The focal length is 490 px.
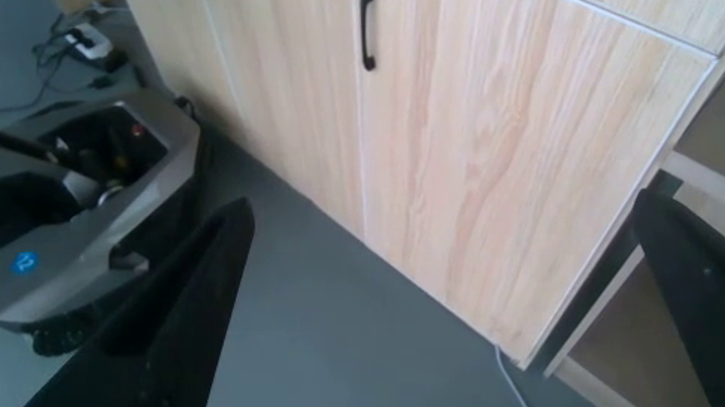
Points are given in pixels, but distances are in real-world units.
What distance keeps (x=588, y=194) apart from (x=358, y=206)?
0.507 meters

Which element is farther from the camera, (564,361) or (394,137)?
(564,361)

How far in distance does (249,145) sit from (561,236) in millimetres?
772

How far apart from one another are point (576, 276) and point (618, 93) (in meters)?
0.303

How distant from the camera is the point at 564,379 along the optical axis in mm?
987

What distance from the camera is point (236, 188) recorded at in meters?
1.343

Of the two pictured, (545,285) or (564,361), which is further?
(564,361)

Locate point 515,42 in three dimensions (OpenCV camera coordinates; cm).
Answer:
(16.7, -17.3, 53.2)

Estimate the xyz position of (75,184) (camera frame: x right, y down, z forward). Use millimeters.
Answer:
(-568, -37, 1028)

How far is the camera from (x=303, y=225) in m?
1.264

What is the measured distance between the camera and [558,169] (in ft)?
1.951

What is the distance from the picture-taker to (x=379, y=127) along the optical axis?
79.3 cm

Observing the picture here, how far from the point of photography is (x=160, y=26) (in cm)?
112.2

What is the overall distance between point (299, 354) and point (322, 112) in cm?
51.5

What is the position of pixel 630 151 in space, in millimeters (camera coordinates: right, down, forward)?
(290, -56, 514)

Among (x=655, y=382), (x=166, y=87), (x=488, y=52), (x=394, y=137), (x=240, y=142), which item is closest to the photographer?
(x=488, y=52)

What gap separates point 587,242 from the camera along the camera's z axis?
2.088 feet

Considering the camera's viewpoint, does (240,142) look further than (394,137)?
Yes

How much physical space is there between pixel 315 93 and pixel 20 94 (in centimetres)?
106.0

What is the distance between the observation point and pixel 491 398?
985 mm

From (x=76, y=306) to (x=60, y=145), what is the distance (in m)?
0.361

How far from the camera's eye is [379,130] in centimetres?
79.9

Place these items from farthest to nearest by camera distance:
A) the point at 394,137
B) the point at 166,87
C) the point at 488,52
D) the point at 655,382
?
the point at 166,87 > the point at 655,382 > the point at 394,137 > the point at 488,52
